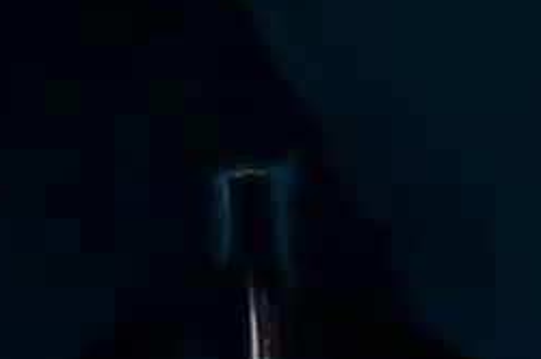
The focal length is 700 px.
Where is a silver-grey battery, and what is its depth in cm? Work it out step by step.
Location: (254, 340)
Endpoints: (212, 322), (296, 318)
Size in pixels = sqrt((296 - 212)**2 + (322 - 318)**2) = 84 px
Actual size ~ 1.3 cm
Depth = focal length * actual size / size in pixels = 700 * 1.3 / 84 = 10.8 cm
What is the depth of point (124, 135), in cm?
10.4
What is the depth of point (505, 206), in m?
0.114
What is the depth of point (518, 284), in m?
0.117
